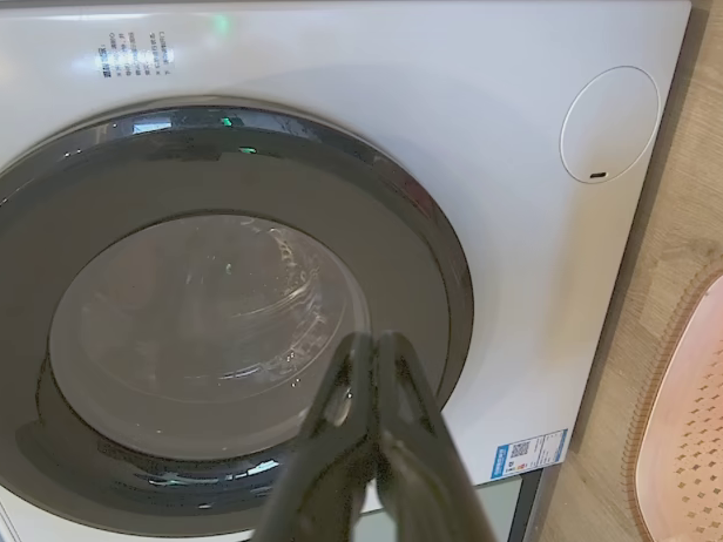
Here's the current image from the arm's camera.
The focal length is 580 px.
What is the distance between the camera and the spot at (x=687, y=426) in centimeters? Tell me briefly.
From the viewpoint of this photo, the spot at (x=687, y=426) is 48.3 cm away.
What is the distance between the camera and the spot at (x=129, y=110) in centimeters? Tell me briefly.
From the viewpoint of this photo, the spot at (x=129, y=110) is 39.8 cm away.
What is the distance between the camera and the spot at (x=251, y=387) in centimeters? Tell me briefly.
From the viewpoint of this photo, the spot at (x=251, y=387) is 63.4 cm away.
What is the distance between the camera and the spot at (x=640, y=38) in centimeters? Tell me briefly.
From the viewpoint of this photo, the spot at (x=640, y=38) is 51.2 cm away.
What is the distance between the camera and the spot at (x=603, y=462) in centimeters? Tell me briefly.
From the viewpoint of this photo, the spot at (x=603, y=462) is 77.9 cm away.
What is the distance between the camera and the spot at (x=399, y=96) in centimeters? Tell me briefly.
From the viewpoint of this photo, the spot at (x=399, y=96) is 48.0 cm away.
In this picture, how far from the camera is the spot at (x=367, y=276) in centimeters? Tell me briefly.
The camera is separated from the spot at (x=367, y=276) by 53.9 cm.
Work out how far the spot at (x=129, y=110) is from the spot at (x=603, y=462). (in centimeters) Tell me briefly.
As the crow flies, the spot at (x=129, y=110) to the spot at (x=603, y=462) is 71.7 cm.
